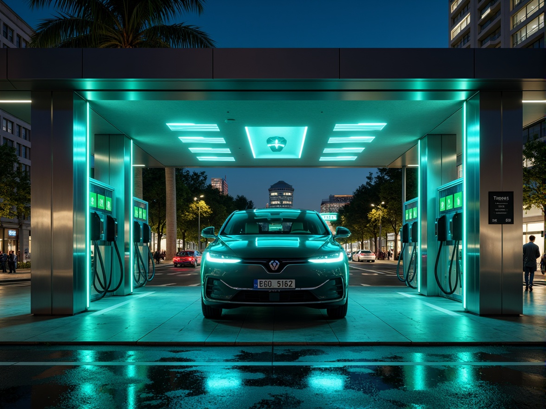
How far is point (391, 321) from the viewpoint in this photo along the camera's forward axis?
8.27 metres

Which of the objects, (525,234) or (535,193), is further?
(525,234)

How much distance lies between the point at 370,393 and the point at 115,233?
8.34m

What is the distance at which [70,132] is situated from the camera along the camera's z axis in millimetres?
9100

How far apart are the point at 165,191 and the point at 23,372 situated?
145 ft

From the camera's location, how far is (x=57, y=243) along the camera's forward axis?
8.96m

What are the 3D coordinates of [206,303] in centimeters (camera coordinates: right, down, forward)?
(-101, 151, 779)

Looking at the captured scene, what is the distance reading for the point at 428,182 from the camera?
12830mm

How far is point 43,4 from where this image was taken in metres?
17.3

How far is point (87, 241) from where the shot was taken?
9.51 metres

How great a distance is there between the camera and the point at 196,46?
19952mm

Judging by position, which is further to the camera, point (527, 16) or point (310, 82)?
point (527, 16)

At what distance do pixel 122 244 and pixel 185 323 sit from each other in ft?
17.8

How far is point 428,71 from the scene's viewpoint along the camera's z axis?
8634mm

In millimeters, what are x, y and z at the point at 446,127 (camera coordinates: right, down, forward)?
(4179, -1854, 12299)

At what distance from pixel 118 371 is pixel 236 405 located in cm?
169

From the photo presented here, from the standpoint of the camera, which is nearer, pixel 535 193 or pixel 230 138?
pixel 230 138

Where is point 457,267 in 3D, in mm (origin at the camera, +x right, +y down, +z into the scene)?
(3987, 1360, 11025)

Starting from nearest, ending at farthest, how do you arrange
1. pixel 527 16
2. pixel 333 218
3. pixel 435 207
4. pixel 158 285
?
pixel 435 207 < pixel 158 285 < pixel 333 218 < pixel 527 16

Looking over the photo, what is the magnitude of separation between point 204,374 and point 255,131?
8719mm

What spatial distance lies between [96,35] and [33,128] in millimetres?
10574

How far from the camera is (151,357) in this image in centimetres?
582

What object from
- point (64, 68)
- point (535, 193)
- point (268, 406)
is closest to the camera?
point (268, 406)
